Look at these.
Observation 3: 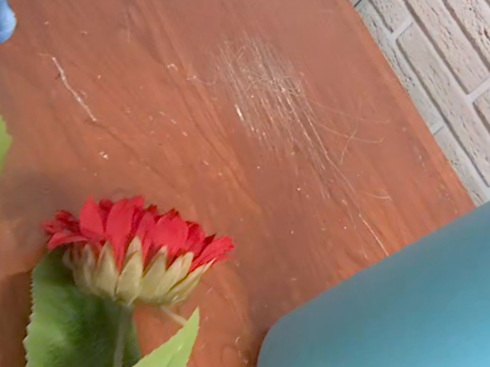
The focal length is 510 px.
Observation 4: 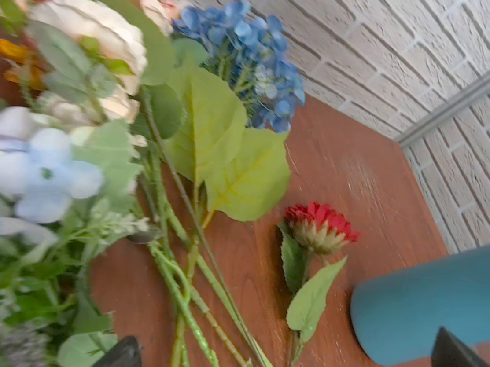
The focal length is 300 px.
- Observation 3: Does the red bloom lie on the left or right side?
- left
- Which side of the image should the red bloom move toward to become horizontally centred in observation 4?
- left
